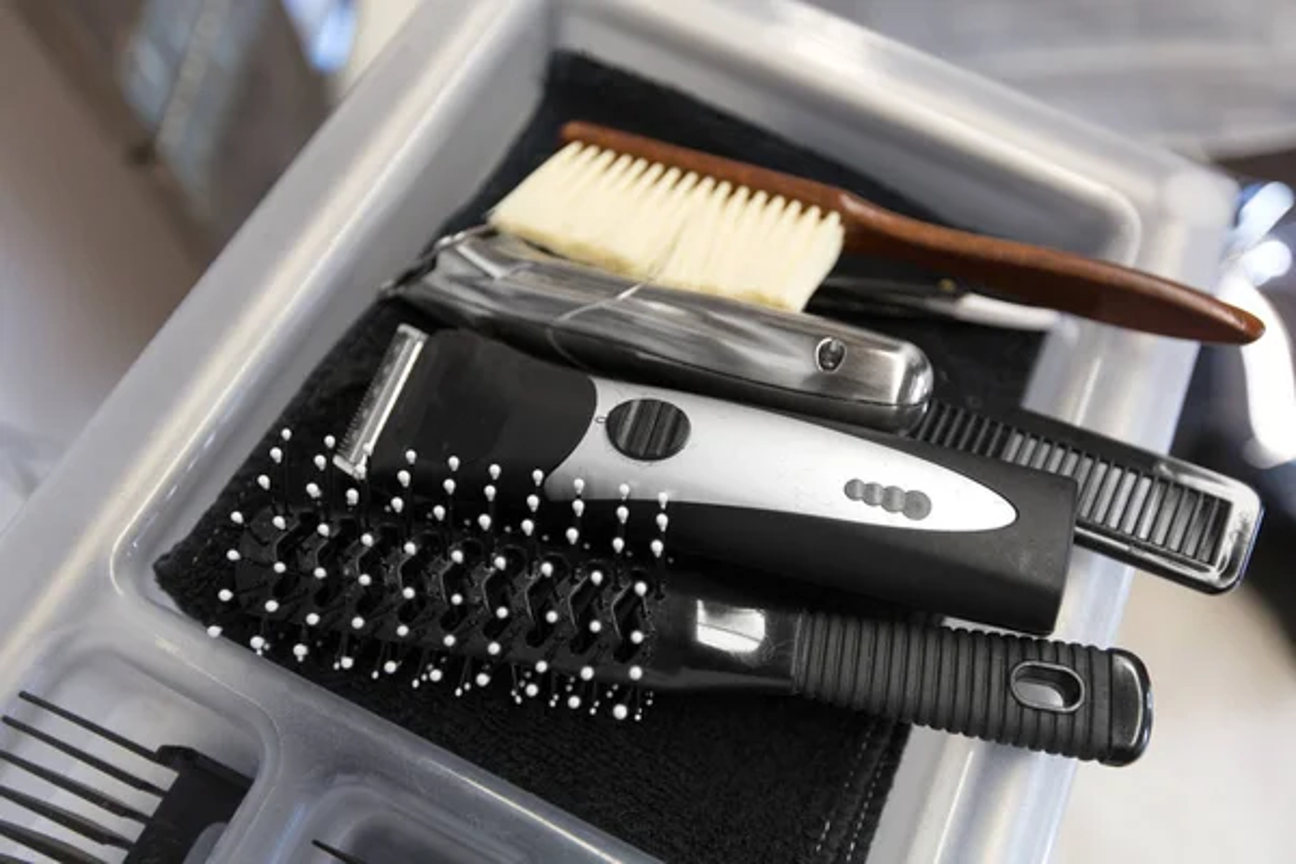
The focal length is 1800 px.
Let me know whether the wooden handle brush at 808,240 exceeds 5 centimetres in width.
no
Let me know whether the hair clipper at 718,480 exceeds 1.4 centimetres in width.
yes
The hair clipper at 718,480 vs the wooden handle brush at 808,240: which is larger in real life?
the wooden handle brush
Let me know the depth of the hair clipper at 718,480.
40.9 centimetres
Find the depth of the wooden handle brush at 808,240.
47.0 centimetres
